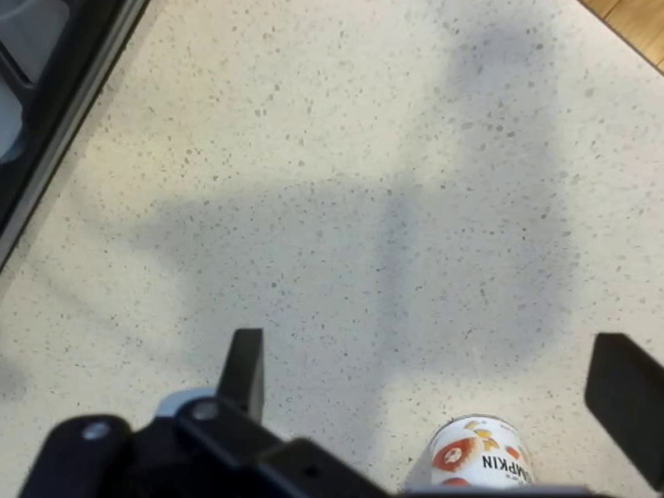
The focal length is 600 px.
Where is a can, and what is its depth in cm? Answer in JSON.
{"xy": [477, 452], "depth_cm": 41.6}
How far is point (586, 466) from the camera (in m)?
0.460
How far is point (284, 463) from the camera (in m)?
0.093
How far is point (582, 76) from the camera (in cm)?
37.1
